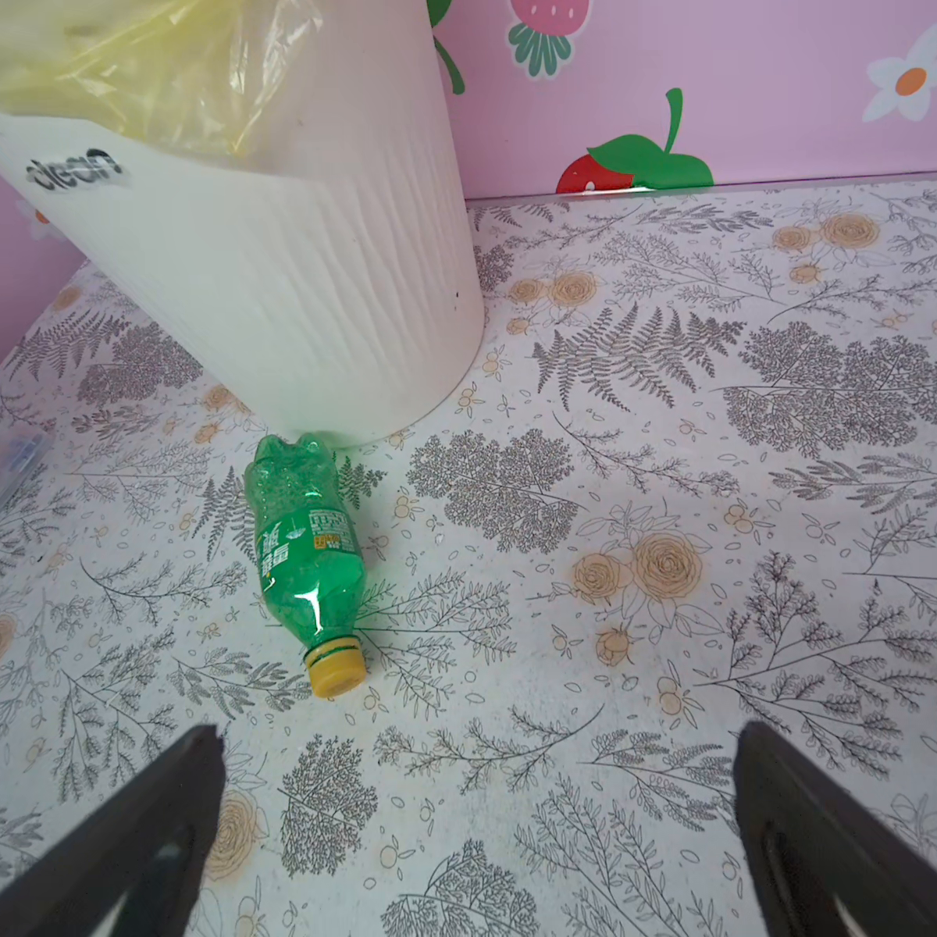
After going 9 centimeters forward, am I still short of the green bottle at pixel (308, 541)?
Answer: Yep.
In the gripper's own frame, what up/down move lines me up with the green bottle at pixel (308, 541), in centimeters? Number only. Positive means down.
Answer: 9.3
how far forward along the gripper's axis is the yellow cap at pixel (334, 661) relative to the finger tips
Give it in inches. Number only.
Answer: 5.8
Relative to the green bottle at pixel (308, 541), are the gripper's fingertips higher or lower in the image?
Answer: Lower.
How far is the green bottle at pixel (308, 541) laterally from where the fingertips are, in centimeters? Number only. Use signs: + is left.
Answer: 9.7
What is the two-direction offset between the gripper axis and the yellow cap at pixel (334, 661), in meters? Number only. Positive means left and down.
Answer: [0.076, 0.135]
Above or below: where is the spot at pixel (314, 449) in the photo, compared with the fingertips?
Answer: Above.
